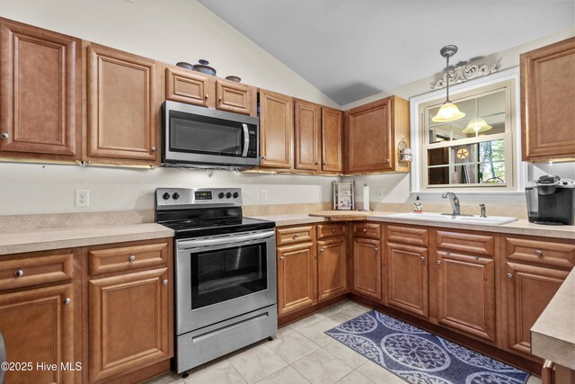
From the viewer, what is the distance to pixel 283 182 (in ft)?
10.3

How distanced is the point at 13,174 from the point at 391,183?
3.35m

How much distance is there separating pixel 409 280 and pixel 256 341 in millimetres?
1410

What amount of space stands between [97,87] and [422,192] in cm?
304

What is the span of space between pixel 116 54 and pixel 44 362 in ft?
6.30

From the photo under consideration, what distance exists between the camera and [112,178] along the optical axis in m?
2.15

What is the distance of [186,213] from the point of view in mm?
2387

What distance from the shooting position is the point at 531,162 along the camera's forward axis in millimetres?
2148

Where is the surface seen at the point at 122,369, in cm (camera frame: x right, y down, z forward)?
(-100, 107, 166)

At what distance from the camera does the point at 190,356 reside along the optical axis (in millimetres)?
1847

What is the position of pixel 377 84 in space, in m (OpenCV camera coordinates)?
(1.04, -1.24, 3.16)

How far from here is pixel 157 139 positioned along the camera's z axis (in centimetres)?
209

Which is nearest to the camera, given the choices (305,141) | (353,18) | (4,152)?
(4,152)

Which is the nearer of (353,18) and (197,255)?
(197,255)

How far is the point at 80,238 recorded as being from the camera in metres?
1.52

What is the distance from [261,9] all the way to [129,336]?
9.14ft

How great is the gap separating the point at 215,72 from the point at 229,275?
1.72 metres

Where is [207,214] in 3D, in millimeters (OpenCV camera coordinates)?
(-732, 204, 2496)

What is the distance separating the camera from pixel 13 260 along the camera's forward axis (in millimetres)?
1363

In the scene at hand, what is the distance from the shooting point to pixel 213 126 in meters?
2.28

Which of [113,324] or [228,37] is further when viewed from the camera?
[228,37]

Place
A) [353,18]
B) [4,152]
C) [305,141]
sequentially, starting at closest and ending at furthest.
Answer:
[4,152]
[353,18]
[305,141]

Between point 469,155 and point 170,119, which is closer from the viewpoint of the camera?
point 170,119
